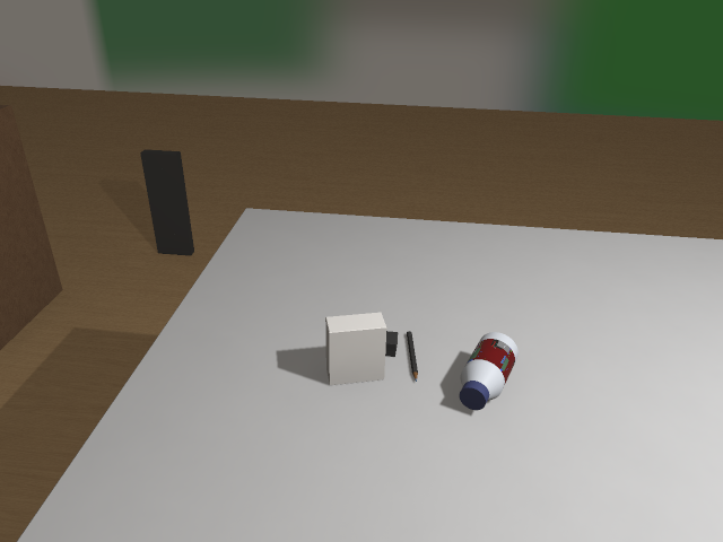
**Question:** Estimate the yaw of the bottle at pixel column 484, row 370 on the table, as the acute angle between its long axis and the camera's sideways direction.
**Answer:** 63 deg

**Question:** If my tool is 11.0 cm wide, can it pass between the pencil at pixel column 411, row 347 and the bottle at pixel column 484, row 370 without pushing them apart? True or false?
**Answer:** false

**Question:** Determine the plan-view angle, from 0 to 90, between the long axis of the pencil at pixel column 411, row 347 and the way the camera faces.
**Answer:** 2 deg

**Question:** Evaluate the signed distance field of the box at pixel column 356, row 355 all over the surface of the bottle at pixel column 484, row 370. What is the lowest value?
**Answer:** 8.7 cm

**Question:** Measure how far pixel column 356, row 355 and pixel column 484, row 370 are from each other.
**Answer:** 14.3 cm

